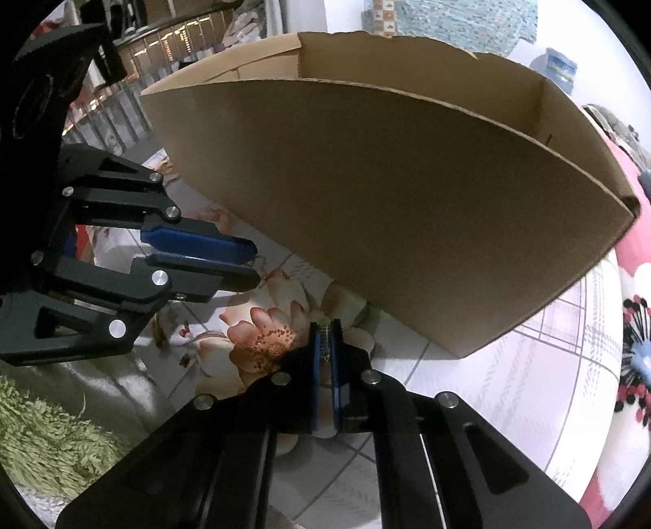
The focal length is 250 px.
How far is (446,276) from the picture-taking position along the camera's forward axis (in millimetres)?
73

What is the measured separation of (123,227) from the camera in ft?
0.318

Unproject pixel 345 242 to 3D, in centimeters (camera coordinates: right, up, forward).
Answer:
(0.9, 1.1, 10.1)

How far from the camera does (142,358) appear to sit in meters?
0.129

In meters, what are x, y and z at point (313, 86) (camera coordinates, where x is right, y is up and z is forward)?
(-0.002, 0.043, 0.048)

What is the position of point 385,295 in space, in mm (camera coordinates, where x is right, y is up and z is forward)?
(29, -12, 115)

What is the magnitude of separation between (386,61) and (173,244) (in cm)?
26.5

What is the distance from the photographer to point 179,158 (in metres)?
0.171

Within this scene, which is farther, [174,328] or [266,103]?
[174,328]

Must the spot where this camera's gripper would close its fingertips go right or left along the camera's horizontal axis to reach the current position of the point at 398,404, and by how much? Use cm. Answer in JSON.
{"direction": "right", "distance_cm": 2.1}

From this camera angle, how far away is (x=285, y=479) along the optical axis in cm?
8.9

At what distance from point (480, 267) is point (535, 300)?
20mm

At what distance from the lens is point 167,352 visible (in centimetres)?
13.1

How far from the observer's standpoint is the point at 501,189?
39mm

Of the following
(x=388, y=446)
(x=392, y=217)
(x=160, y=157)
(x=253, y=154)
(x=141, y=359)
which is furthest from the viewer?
(x=160, y=157)

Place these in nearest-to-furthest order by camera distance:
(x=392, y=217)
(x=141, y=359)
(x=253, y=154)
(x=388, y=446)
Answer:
(x=388, y=446) → (x=392, y=217) → (x=253, y=154) → (x=141, y=359)

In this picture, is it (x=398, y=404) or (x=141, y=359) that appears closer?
(x=398, y=404)

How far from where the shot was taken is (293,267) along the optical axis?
0.155m

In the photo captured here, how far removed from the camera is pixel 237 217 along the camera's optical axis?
0.183 m

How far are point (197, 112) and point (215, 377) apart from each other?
13.8 centimetres

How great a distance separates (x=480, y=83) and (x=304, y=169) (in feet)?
0.715

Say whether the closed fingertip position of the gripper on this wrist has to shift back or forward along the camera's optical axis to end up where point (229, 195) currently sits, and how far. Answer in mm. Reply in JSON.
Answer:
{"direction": "forward", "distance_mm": 26}

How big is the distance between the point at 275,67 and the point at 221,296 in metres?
0.278

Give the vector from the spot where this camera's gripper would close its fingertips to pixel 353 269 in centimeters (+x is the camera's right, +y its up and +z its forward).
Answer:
(1.3, 3.6, -1.3)

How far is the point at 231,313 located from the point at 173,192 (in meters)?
0.168

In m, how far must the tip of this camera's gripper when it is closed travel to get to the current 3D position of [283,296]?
0.035

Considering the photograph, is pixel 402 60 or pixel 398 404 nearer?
pixel 398 404
